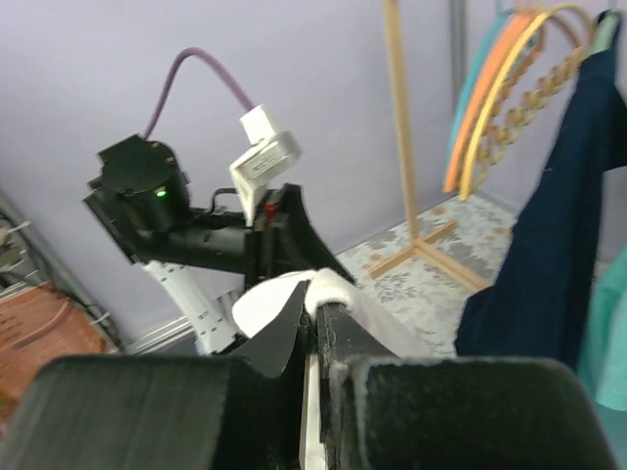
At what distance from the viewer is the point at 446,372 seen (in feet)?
0.111

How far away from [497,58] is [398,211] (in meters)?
0.682

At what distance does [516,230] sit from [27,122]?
2.540ft

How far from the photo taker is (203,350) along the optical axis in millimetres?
651

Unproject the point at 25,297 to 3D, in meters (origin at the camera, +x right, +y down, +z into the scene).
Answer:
(-0.707, 0.140, 0.920)

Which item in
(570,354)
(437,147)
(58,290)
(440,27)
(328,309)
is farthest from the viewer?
(437,147)

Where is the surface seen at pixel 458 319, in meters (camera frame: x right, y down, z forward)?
(0.283, 0.160, 0.763)

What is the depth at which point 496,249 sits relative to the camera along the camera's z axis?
0.891m

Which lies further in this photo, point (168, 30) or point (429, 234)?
point (429, 234)

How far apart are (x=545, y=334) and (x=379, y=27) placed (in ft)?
2.384

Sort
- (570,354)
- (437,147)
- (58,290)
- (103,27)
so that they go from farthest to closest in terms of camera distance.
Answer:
(437,147) > (58,290) > (103,27) > (570,354)

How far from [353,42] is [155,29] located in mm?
396

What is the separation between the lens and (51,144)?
68.5 cm

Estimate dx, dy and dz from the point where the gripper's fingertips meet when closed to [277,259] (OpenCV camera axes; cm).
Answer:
(-3.2, -0.1, 17.3)

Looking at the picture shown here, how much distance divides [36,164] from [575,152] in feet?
2.682

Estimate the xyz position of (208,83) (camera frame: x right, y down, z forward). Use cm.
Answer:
(-21.2, -30.4, 74.4)

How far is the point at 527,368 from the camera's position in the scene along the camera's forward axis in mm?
34

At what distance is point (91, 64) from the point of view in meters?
0.654

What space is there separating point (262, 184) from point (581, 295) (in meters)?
0.296

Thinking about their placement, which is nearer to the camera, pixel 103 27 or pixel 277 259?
pixel 277 259

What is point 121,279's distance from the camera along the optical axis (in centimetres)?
86.1

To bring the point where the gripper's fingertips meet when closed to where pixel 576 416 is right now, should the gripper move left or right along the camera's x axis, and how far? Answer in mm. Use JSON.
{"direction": "right", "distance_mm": 22}

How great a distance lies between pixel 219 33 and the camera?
0.711 meters

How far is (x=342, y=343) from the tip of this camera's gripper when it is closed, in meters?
0.063

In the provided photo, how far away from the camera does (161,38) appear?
2.226 ft

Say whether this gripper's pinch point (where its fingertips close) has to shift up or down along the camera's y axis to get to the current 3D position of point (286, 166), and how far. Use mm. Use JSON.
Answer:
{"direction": "up", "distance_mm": 76}
